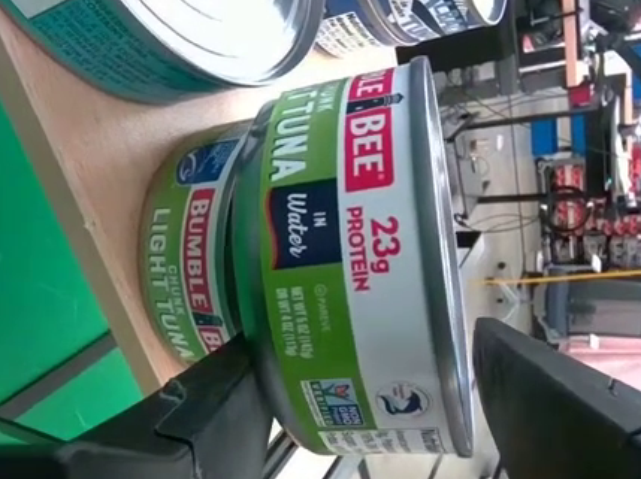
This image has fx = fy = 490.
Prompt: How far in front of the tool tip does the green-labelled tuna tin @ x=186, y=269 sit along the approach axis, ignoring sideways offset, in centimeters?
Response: 1.0 centimeters

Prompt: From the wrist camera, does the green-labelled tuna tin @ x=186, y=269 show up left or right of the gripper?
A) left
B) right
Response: A

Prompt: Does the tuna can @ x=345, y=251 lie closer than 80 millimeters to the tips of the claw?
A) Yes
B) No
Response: A

